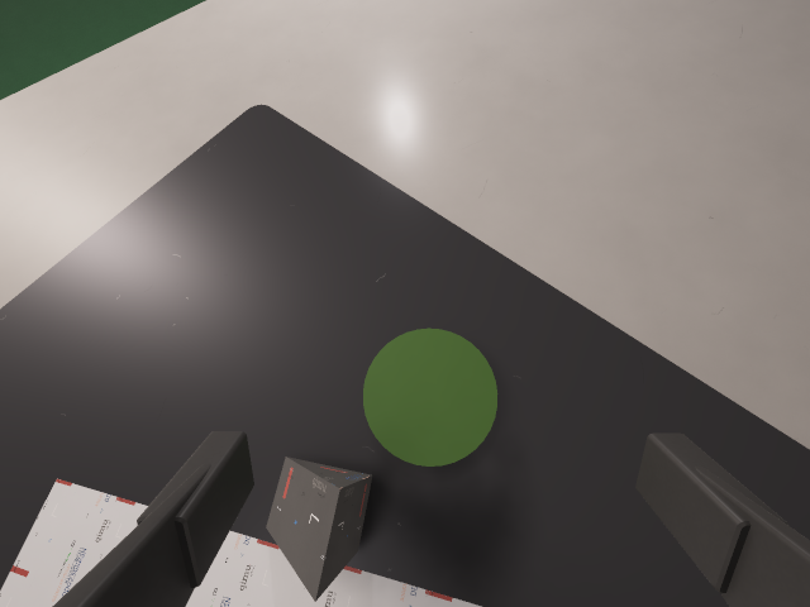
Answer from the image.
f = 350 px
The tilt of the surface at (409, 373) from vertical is 90°.
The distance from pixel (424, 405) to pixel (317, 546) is 9.7 cm.
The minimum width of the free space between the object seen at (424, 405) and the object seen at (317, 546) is 1.7 cm.
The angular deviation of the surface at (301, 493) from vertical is 40°.
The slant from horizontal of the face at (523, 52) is 0°.
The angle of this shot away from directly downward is 23°.
